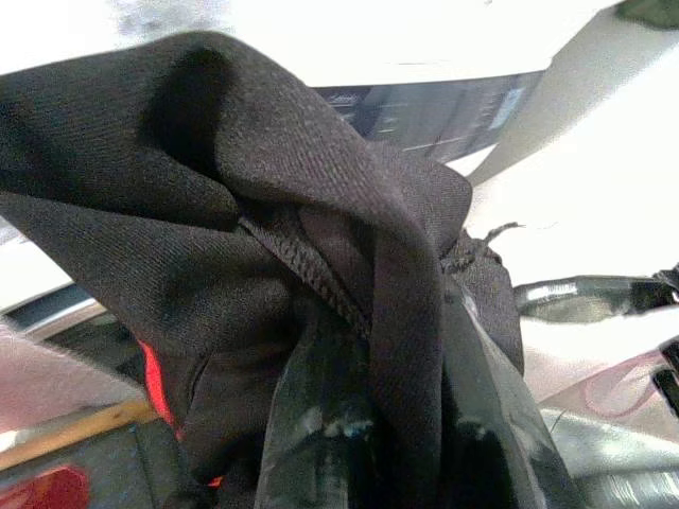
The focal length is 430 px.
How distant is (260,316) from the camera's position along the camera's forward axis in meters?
0.078

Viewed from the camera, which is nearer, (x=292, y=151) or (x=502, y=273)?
(x=292, y=151)

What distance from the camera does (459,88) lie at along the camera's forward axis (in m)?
0.267

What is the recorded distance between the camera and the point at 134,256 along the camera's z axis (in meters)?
0.066

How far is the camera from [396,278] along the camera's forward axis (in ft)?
0.195

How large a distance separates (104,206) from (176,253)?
1.5 centimetres

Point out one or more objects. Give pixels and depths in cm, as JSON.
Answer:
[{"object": "black garment", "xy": [265, 243], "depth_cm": 7.3}]

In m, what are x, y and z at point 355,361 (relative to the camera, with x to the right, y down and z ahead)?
(0.002, 0.016, 0.063)

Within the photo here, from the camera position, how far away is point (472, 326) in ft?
0.220

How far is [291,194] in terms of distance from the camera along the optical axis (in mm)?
63

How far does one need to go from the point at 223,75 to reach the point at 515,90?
0.970ft

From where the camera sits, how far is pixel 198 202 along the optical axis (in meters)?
0.071

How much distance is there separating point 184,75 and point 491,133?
0.318m

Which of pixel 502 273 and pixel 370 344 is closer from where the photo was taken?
pixel 370 344

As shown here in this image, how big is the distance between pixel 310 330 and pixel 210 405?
0.054 meters

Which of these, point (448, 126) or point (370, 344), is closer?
point (370, 344)

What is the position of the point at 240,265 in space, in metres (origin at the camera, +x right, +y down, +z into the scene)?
(-0.017, 0.002, 0.074)

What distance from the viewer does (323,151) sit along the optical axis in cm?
6.0
